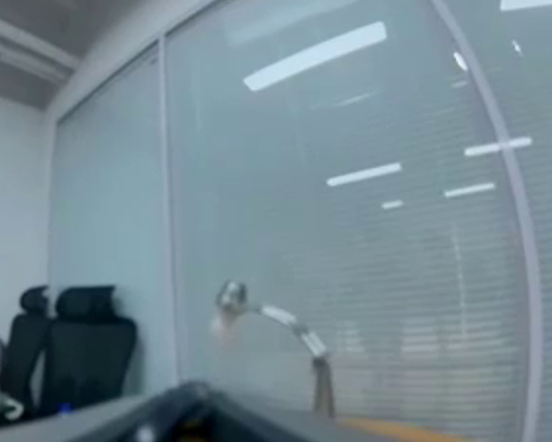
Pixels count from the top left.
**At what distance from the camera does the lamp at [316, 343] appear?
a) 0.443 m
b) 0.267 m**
a

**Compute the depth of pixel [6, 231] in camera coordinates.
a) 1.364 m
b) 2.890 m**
a

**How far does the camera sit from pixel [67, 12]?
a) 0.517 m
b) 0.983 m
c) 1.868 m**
c

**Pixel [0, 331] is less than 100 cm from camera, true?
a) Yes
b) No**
b

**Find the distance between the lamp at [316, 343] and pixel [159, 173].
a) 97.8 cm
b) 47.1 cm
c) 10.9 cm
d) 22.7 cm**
a

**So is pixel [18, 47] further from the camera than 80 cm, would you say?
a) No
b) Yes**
b

